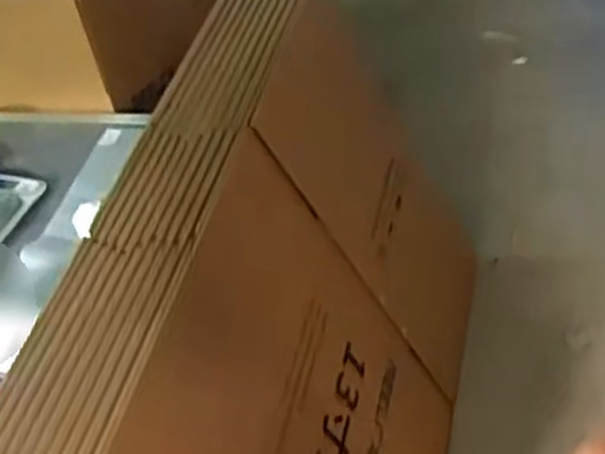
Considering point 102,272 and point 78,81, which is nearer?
point 102,272

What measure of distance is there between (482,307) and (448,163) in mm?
301

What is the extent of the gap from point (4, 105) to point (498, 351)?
1.006m

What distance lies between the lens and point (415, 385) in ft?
4.338

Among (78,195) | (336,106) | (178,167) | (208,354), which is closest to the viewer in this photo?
(208,354)

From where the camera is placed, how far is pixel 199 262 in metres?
0.978

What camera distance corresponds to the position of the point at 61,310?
3.090ft

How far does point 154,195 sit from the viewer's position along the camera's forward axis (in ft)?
3.367

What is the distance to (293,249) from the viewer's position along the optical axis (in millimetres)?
1119

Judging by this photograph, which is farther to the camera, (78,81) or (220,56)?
(78,81)

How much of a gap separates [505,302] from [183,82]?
0.833 m

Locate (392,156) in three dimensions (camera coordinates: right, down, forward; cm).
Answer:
(17.9, -13.7, 164.5)

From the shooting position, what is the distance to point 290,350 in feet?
3.558

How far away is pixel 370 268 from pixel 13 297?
61.5cm

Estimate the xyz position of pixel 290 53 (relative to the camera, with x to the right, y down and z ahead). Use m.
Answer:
(-0.015, -0.299, 1.484)

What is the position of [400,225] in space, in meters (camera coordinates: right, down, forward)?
(0.199, -0.003, 1.678)

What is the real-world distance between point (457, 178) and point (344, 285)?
0.581 metres

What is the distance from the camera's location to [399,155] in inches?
65.01

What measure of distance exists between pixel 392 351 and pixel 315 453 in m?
0.260

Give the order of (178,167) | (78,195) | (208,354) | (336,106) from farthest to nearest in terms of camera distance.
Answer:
(336,106) → (78,195) → (178,167) → (208,354)

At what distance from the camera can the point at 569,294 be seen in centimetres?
161.2

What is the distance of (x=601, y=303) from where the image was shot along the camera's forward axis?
5.212 ft

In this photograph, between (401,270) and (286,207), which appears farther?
(401,270)
